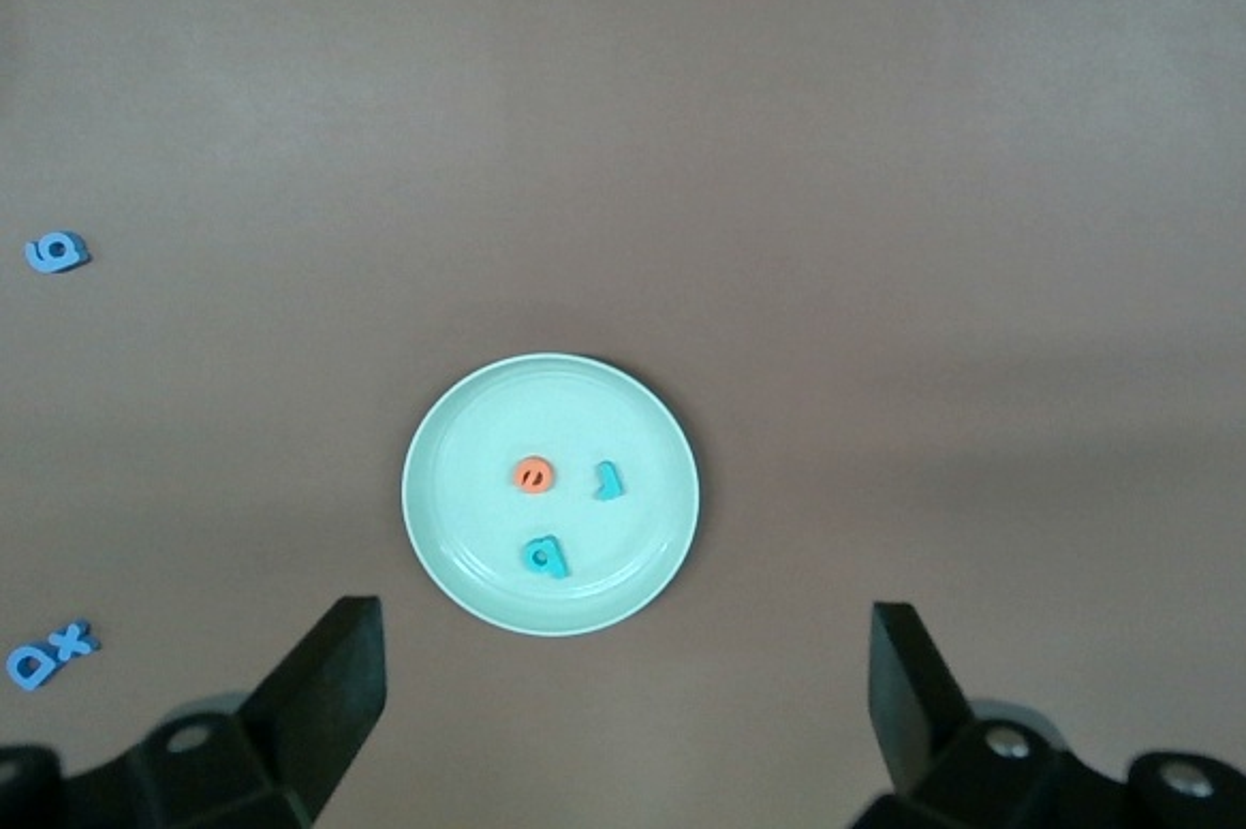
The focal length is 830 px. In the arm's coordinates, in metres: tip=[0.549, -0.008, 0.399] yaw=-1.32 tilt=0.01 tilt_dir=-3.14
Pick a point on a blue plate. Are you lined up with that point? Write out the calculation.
Blue plate: pixel (563, 560)
Spot straight below the gripper: (668, 334)
Offset right in the image ≈ -0.077 m
Offset up in the image ≈ -0.158 m
Image right, in the arm's axes = (cos(yaw), sin(yaw)) = (cos(-1.32), sin(-1.32)) = (0.248, -0.969)
Image up, in the arm's axes = (-sin(yaw), cos(yaw)) = (0.969, 0.248)
Move = offset right × image right + offset up × image up = -0.077 × (0.248, -0.969) + (-0.158) × (0.969, 0.248) = (-0.172, 0.035) m
Target = tip + move = (0.549, -0.008) + (-0.172, 0.035) = (0.377, 0.027) m
Distance to move = √((-0.172)² + 0.035²) = 0.176 m
Lined up (within 0.02 m)? 0.176 ≥ 0.02, so no
